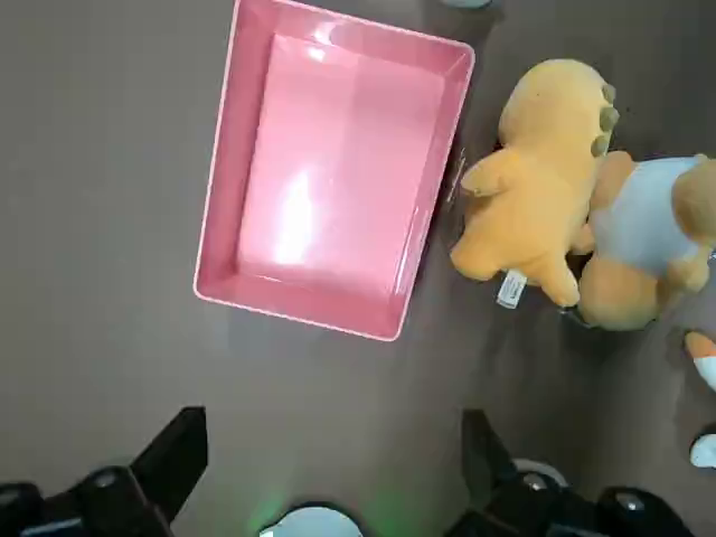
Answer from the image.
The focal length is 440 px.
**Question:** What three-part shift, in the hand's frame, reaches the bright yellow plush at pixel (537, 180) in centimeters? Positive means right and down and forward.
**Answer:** [18.6, -11.0, 31.0]

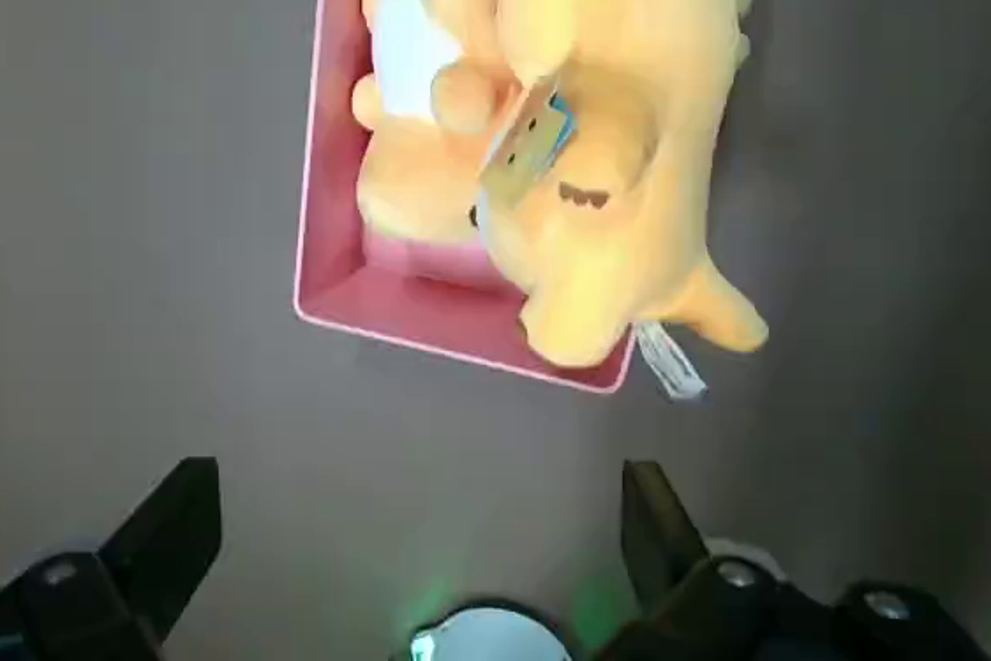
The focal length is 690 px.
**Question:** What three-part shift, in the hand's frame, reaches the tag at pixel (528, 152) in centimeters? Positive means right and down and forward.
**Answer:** [3.6, -7.4, 17.3]

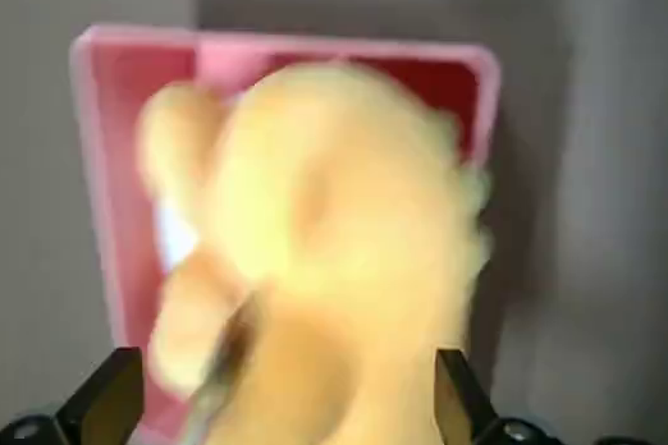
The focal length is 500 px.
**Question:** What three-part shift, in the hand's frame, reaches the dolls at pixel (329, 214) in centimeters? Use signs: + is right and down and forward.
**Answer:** [1.2, -3.5, 5.9]

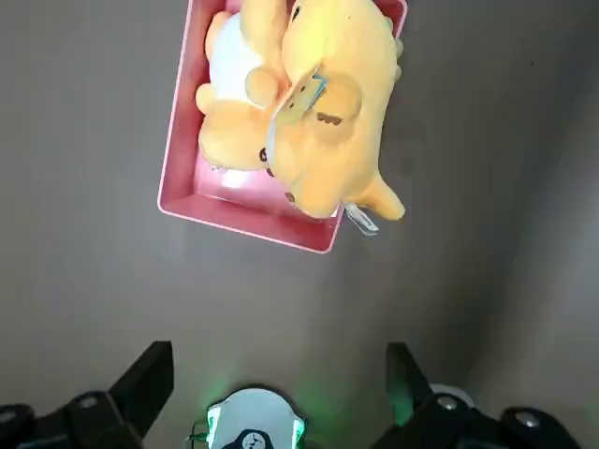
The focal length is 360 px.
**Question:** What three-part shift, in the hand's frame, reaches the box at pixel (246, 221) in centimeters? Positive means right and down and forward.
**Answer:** [-7.7, -1.6, 37.5]

